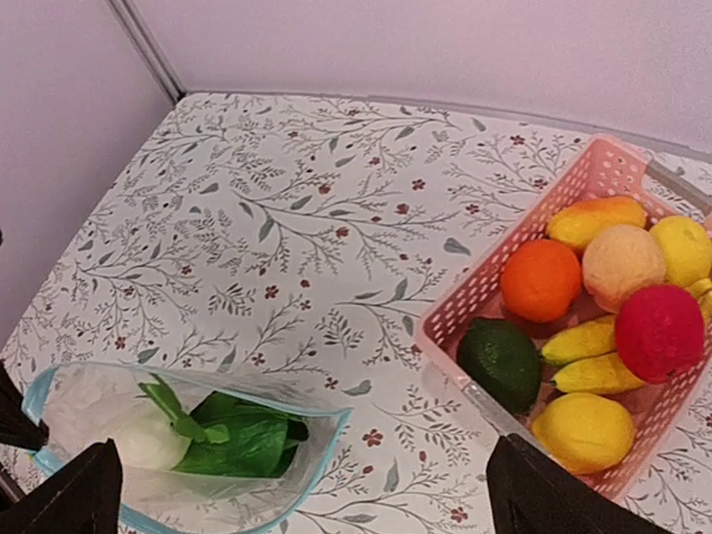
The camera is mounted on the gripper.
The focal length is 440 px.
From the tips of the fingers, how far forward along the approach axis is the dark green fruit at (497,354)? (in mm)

184 mm.

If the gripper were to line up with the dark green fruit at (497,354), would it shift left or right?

Right.

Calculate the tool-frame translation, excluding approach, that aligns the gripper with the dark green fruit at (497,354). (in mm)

Right 154 mm, down 125 mm.

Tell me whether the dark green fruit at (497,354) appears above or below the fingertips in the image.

Above.

